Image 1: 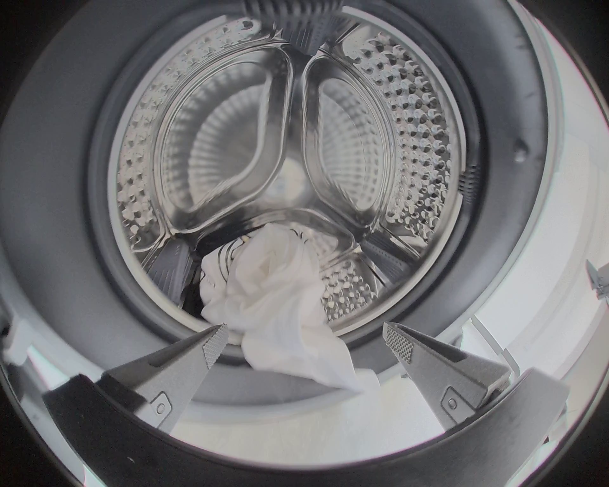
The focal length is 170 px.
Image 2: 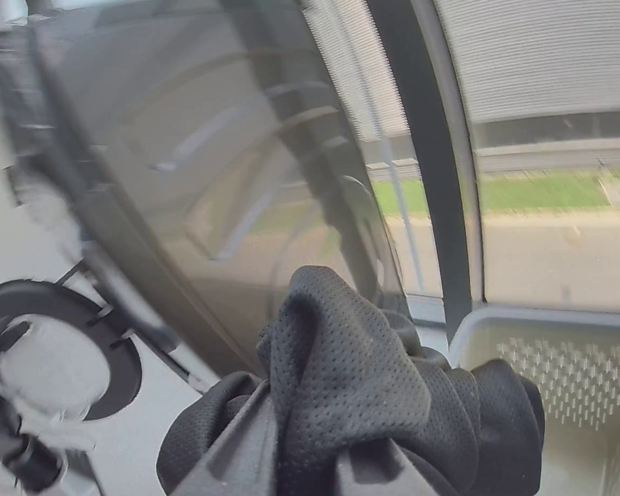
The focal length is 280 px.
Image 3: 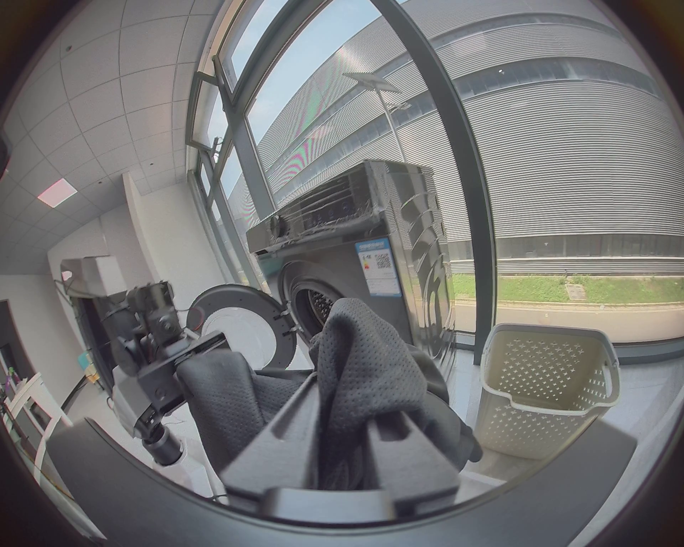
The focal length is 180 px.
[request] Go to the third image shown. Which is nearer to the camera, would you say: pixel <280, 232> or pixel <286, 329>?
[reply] pixel <280, 232>
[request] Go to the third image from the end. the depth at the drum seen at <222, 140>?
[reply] 8.6in
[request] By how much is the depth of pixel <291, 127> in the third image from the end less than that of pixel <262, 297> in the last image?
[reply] 16.4in
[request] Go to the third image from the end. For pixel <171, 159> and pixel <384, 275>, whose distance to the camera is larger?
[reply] pixel <384, 275>
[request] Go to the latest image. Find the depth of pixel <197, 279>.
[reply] 137.9in
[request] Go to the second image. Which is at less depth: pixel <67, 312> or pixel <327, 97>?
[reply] pixel <327, 97>
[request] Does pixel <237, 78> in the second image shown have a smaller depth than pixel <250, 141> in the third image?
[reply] yes
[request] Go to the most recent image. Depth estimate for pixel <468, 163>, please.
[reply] 16.9in
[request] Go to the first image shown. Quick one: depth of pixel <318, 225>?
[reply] 13.1in
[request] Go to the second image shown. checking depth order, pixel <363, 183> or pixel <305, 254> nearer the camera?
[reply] pixel <305, 254>
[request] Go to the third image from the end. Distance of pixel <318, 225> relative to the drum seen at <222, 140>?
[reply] 9.2in
